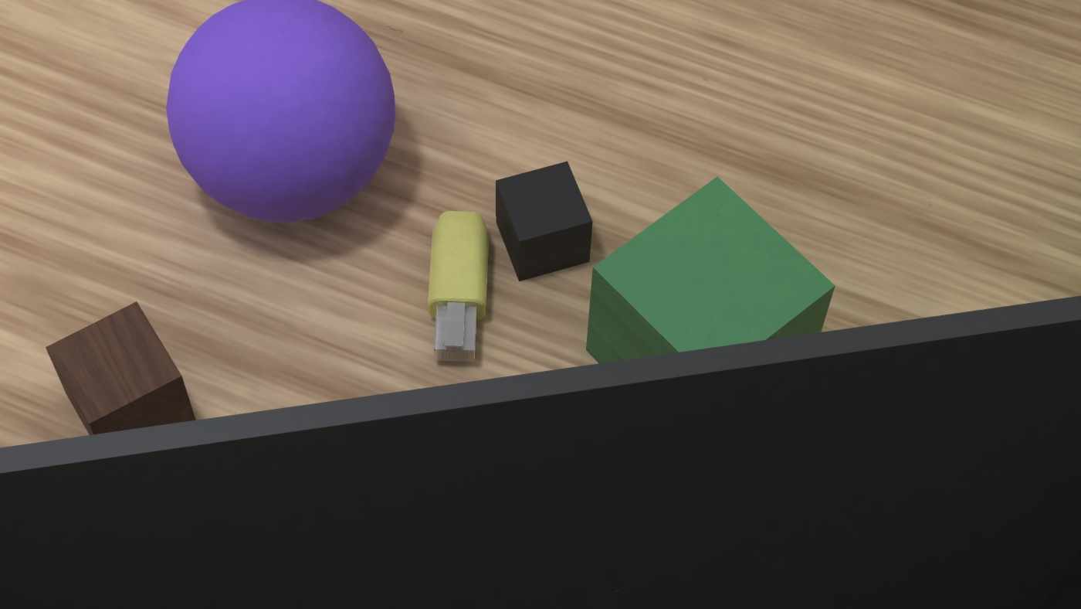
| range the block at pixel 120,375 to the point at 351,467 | 17 centimeters |
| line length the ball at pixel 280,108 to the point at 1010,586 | 23 centimeters |
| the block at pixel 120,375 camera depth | 50 centimeters |
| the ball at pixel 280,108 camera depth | 51 centimeters |
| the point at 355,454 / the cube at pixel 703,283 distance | 17 centimeters |
